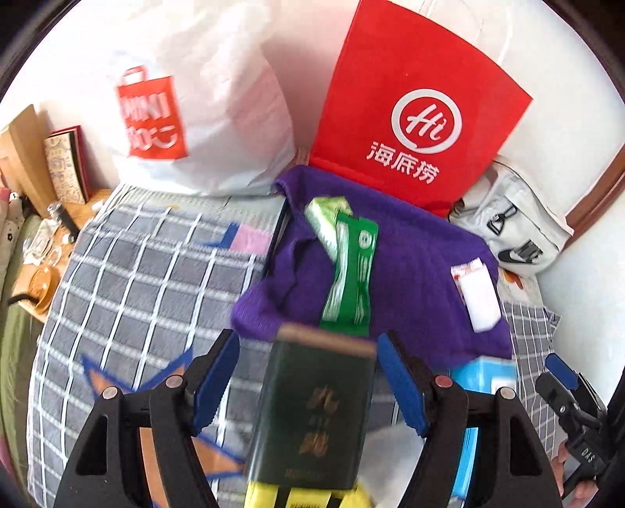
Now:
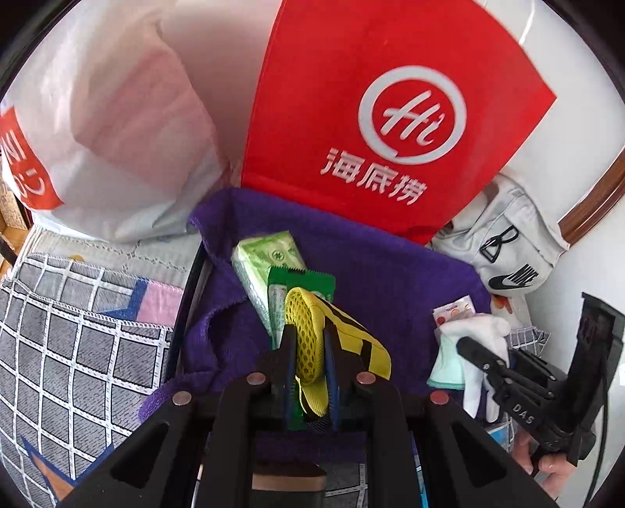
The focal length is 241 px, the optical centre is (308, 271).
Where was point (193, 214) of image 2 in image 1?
[279, 179]
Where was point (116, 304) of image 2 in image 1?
[211, 240]
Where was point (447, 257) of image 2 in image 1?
[462, 230]
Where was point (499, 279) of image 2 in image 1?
[506, 253]
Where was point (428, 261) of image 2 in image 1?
[445, 229]
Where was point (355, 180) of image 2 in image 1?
[390, 164]
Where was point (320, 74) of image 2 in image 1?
[367, 94]
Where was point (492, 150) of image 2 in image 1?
[485, 142]
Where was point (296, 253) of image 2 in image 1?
[350, 210]
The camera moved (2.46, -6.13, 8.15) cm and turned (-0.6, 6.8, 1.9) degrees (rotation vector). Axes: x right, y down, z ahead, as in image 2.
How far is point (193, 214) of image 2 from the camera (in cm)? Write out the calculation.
In image 1: (279, 179)
Lens distortion: too large to triangulate
Estimated depth ~ 16.8 cm
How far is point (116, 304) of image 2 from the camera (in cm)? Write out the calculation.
In image 1: (211, 240)
Lens distortion: too large to triangulate
Estimated depth ~ 15.2 cm
